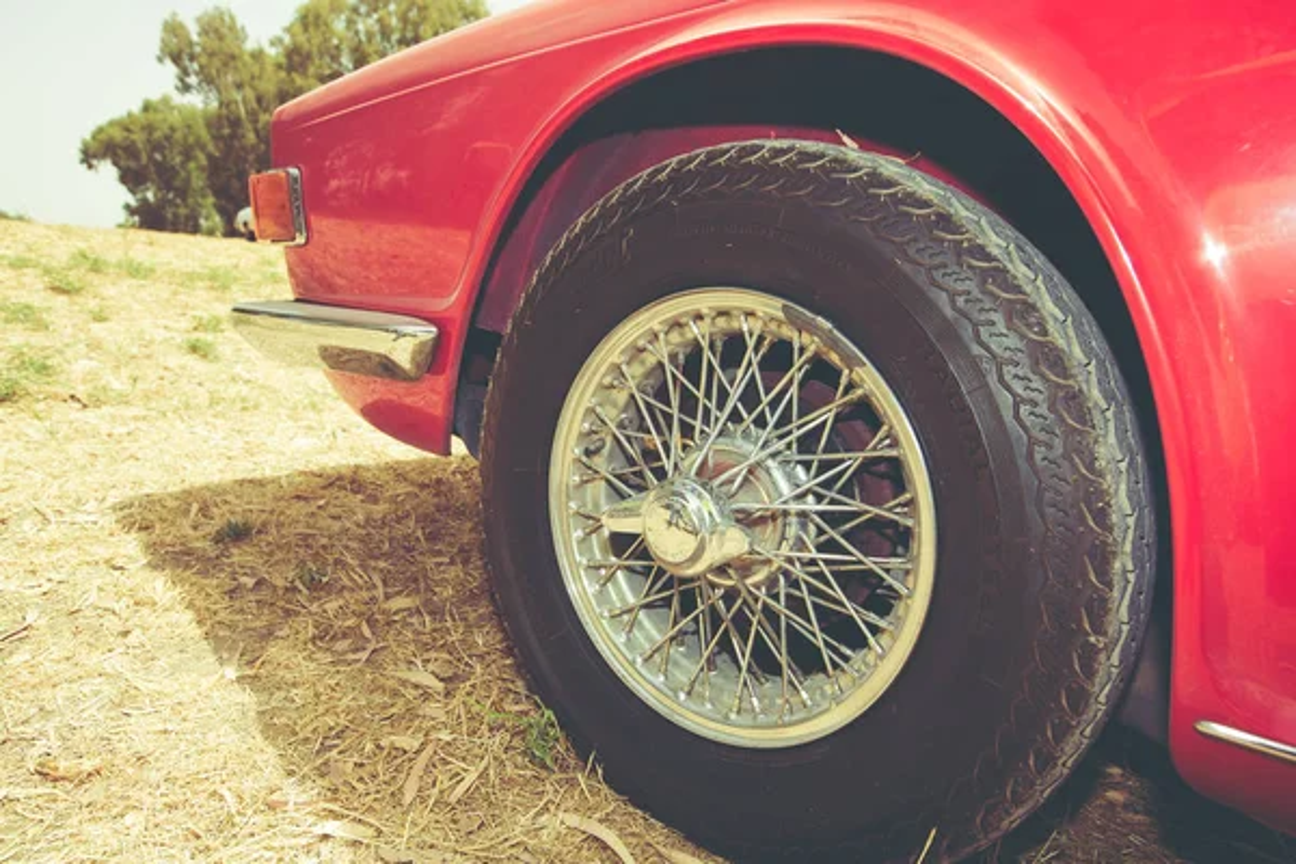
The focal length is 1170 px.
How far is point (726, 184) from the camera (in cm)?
96.4
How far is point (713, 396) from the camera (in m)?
1.02
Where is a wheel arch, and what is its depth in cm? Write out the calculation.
Position in the image: (832, 46)
Edges: (528, 150), (1124, 195)
Span in the image = sqrt((1124 - 528)**2 + (195 - 150)**2) = 598 px
True span ~ 51.7 cm
Distance from the camera = focal length * true span / span in the image = 1170 * 51.7 / 598 = 101.2 cm
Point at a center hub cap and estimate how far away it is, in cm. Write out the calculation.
Position in the image: (687, 528)
Edges: (662, 484), (711, 567)
Span in the image = sqrt((711 - 662)**2 + (567 - 484)**2) = 96 px
True span ~ 8.1 cm
Distance from the camera = focal length * true span / span in the image = 1170 * 8.1 / 96 = 98.7 cm
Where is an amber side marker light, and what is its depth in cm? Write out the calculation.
Position in the image: (279, 206)
Edges: (271, 171), (286, 243)
Span in the image = sqrt((286 - 271)**2 + (243 - 171)**2) = 74 px
True span ~ 9.0 cm
Distance from the camera = focal length * true span / span in the image = 1170 * 9.0 / 74 = 142.3 cm
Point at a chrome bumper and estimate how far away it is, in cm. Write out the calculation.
Position in the image: (340, 338)
Edges: (234, 322), (433, 353)
Span in the image = sqrt((433 - 234)**2 + (353 - 322)**2) = 201 px
True span ~ 22.7 cm
Distance from the camera = focal length * true span / span in the image = 1170 * 22.7 / 201 = 132.1 cm
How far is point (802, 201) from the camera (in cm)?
92.4
